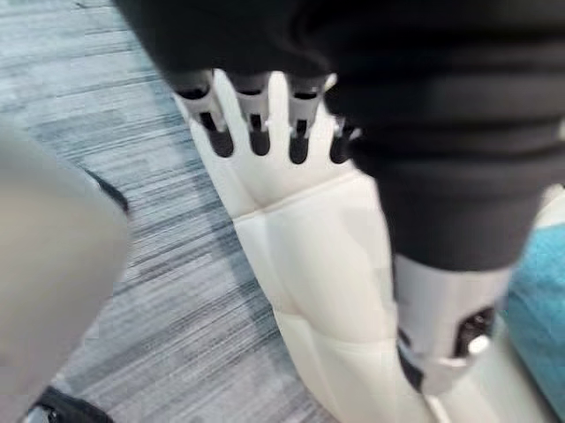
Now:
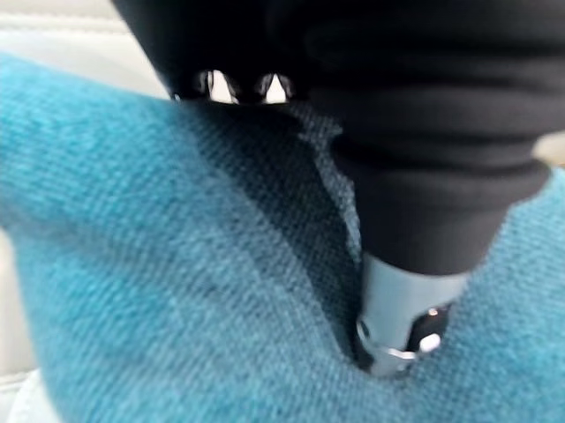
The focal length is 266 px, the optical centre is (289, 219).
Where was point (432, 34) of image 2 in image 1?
on the gripper
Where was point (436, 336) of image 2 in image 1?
on the gripper
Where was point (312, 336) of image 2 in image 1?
out of view
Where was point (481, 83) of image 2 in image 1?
on the gripper
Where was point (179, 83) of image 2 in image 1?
on the gripper
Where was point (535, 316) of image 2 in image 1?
out of view
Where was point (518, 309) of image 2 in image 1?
out of view
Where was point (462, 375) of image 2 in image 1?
out of view
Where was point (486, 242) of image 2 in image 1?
on the gripper
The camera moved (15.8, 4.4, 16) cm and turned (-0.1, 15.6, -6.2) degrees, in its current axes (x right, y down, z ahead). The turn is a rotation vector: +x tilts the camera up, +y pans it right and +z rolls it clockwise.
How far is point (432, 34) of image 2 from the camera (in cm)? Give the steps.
In image 1: it moves with the camera, so can't triangulate
Estimated depth ~ 4.0 cm
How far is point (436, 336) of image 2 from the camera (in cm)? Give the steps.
In image 1: it moves with the camera, so can't triangulate
Estimated depth ~ 8.4 cm
